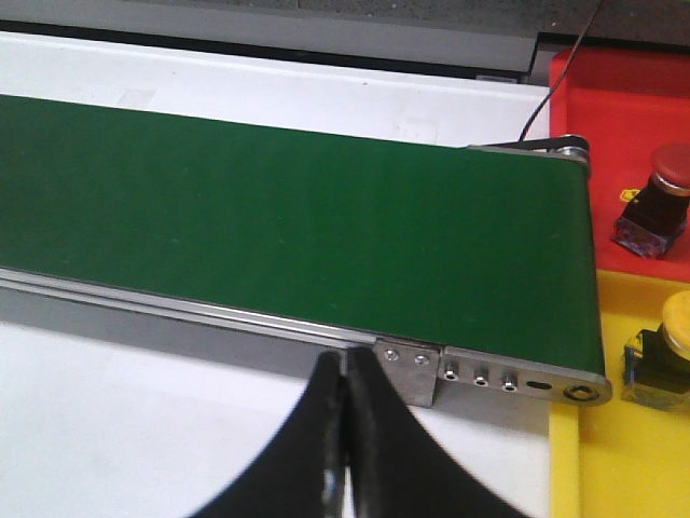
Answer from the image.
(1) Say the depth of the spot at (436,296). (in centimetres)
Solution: 28.2 cm
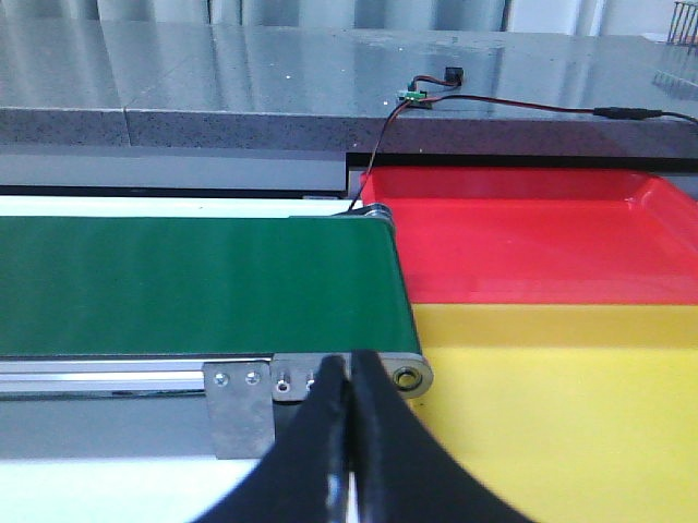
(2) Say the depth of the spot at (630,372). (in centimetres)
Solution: 36.0 cm
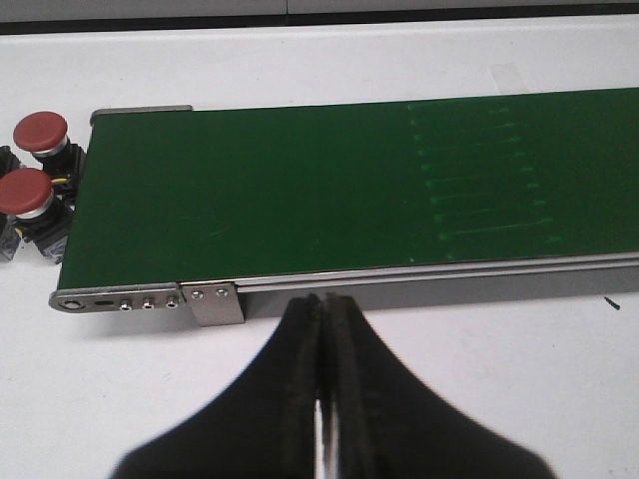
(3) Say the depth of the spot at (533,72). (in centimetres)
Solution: 51.6 cm
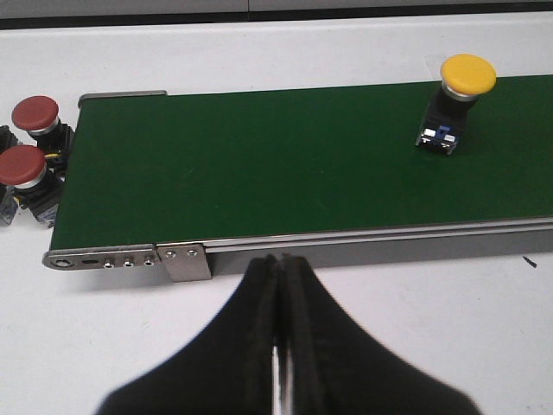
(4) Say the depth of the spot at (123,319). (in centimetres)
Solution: 34.8 cm
